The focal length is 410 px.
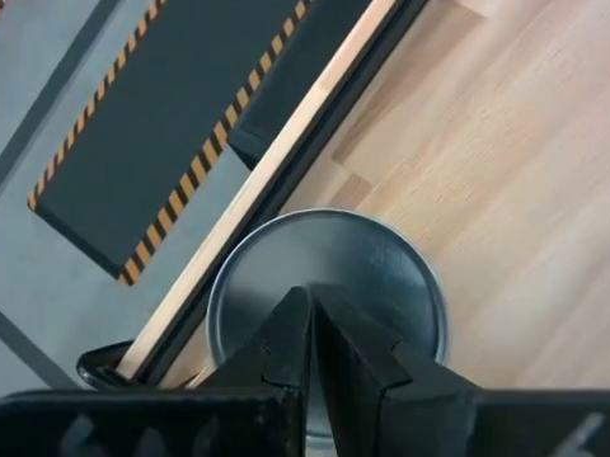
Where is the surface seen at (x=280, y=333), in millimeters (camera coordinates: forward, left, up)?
(76, 5, -19)

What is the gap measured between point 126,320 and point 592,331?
1.261m

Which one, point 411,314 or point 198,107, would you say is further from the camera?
point 198,107

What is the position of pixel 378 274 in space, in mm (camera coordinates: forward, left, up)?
(138, -24, -15)

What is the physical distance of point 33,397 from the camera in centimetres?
3.3

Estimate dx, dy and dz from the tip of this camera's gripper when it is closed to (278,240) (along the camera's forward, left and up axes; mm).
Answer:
(28, 11, 16)

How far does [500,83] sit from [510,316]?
4.47 inches

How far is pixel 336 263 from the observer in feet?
0.451

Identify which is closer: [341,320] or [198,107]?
[341,320]

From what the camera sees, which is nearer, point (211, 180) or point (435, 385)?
point (435, 385)

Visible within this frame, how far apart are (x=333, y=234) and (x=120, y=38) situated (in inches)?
58.99

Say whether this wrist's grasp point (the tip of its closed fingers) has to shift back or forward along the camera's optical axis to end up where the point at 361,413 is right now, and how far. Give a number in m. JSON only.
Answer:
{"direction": "back", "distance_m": 0.043}

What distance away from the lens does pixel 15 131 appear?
53.81 inches

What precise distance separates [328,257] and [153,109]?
4.231ft

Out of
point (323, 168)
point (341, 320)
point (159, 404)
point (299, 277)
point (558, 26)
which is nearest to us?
point (159, 404)

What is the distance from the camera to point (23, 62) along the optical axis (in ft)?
4.553

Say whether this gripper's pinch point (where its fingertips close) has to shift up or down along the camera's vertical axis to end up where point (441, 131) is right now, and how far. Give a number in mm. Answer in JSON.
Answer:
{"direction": "up", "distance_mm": 69}

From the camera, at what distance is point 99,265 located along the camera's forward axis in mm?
1259

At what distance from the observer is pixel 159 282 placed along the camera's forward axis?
1221mm

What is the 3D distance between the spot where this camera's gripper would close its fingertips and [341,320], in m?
0.027

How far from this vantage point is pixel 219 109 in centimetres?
123.4

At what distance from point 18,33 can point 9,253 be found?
0.793 metres

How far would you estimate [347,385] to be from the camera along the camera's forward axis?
0.074 metres

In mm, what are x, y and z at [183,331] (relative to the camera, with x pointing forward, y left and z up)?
(354, 107, -91)

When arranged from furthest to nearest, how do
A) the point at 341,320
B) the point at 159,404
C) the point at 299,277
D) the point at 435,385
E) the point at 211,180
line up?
the point at 211,180
the point at 299,277
the point at 341,320
the point at 435,385
the point at 159,404

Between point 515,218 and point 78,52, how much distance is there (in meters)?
1.570

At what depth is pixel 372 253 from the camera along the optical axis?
0.139 meters
